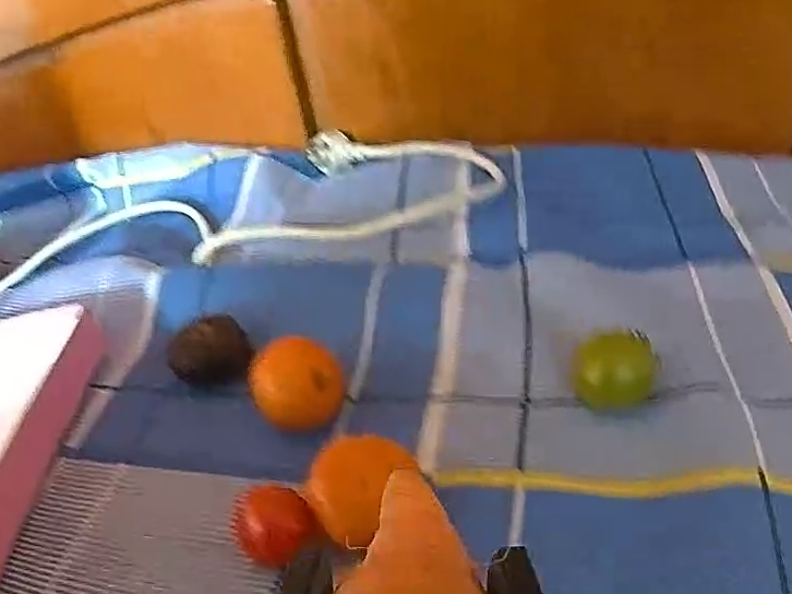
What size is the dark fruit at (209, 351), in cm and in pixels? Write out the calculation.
Physical span ≈ 4.2 cm
Edges: (169, 365), (249, 338)
Apparent span = sqrt((249 - 169)^2 + (365 - 338)^2) = 84 px
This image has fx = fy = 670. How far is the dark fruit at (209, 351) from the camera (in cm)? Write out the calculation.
Depth = focal length * physical span / apparent span = 670 * 4.2 / 84 = 33.5 cm
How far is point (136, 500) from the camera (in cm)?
26.4
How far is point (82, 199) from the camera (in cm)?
53.8
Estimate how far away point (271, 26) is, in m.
0.453
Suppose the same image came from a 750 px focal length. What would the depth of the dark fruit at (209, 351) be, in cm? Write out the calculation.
Depth = focal length * physical span / apparent span = 750 * 4.2 / 84 = 37.5 cm
